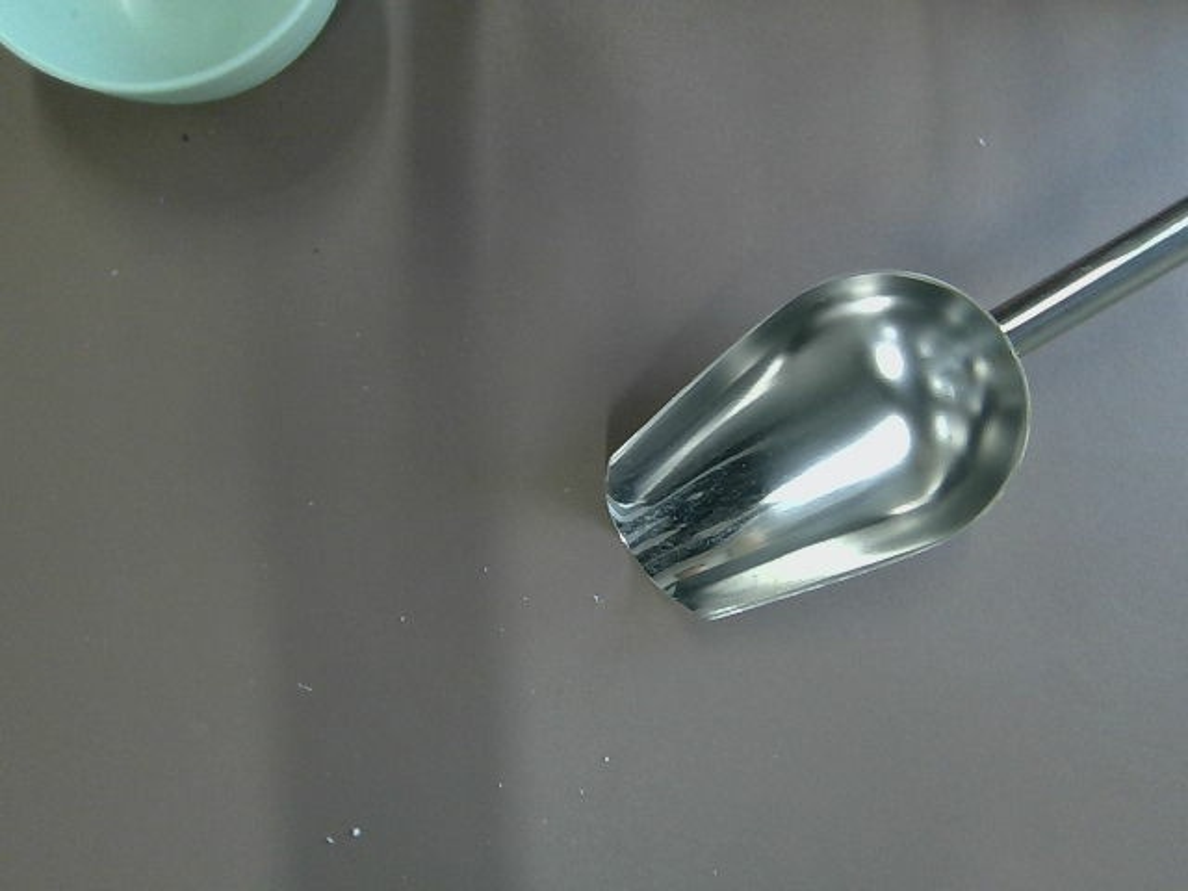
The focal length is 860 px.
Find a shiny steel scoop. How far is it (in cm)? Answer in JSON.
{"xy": [826, 446], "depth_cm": 29.8}
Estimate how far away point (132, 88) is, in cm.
26.8
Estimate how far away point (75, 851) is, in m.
0.336
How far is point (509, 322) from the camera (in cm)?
32.5
